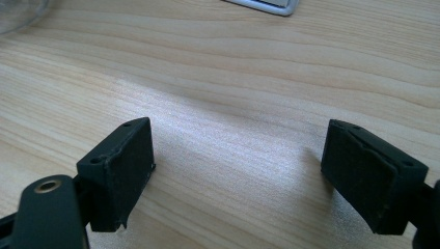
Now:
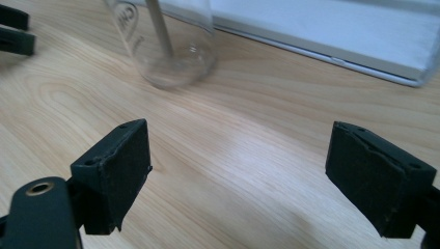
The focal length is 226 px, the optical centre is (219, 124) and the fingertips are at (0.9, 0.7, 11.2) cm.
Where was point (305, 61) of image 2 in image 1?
out of view
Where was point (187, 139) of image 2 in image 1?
[8, 106]
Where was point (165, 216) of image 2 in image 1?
out of view
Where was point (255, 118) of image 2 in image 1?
[103, 68]
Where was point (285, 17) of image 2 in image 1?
out of view
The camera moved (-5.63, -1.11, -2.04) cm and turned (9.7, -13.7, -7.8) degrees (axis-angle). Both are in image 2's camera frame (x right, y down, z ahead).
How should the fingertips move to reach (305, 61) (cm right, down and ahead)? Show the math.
Match in image 1: out of view, so can't triangulate
Estimated depth: about 19.6 cm
Right of the camera = (x - centre x) * depth / focal length = (305 - 219) * 19.6 / 226 = 7.5 cm
Down from the camera = (y - centre y) * depth / focal length = (61 - 124) * 19.6 / 226 = -5.5 cm
From the fingertips = (right, down, depth) - fingertips = (7.5, -5.5, 19.6) - (0.9, 0.7, 11.2) = (6.6, -6.2, 8.4) cm
Would closing now pinch that exact spot? no
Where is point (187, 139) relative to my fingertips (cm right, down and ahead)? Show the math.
Match in image 1: (8, 106)
Lens distortion: small
With the camera's turn undone = (8, 106) rotated by (-9.7, 13.7, 7.8) degrees = (94, 124)
Parallax in x = 94 - 187 = -93 px
Pixels from centre = 94 - 219 = -125 px
Depth = (focal length * move right - pixels from centre * move ahead) / parallax = (226 * (-5.63) - (-125) * (-2.04)) / (-93) = (-1272.38 - 255) / (-93) = -1527.38 / (-93) = 16.4 cm
Right of the camera = (x - centre x) * depth / focal length = (187 - 219) * 16.4 / 226 = -2.3 cm
Down from the camera = (y - centre y) * depth / focal length = (139 - 124) * 16.4 / 226 = 1.1 cm
From the fingertips = (right, down, depth) - fingertips = (-2.3, 1.1, 16.4) - (0.9, 0.7, 11.2) = (-3.2, 0.4, 5.2) cm
Would closing now pinch that exact spot? no
